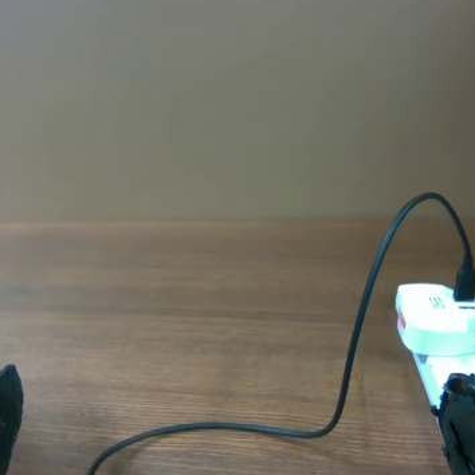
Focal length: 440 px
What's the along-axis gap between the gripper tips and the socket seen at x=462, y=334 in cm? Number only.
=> 19.1
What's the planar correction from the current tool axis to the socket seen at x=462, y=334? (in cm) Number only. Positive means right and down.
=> [+17.0, +13.1]
